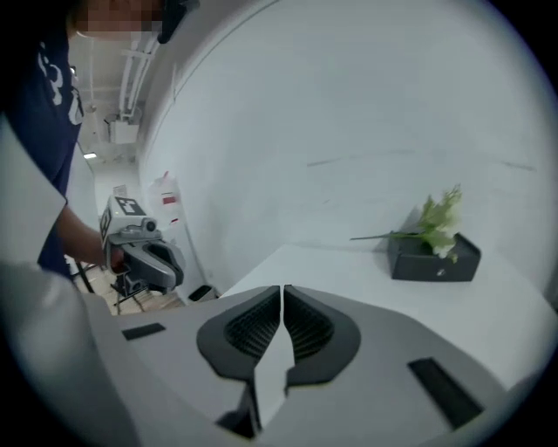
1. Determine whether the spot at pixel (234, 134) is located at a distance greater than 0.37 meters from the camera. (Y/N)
Y
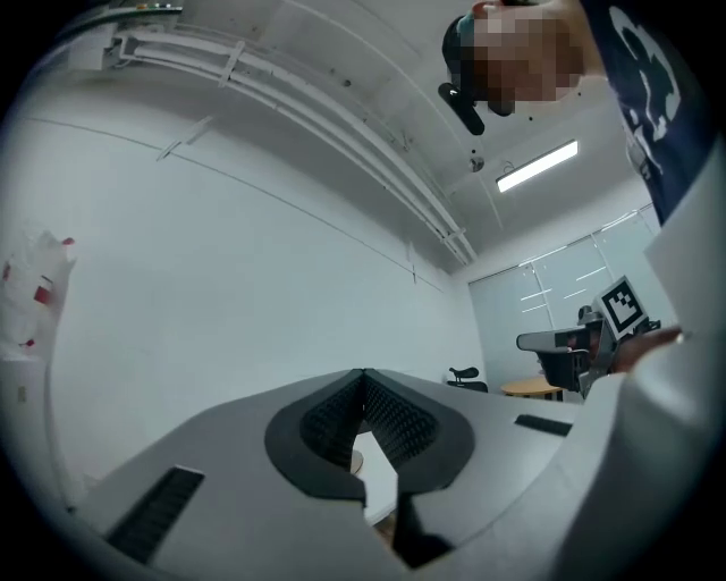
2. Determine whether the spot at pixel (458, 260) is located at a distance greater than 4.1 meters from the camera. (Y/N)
N
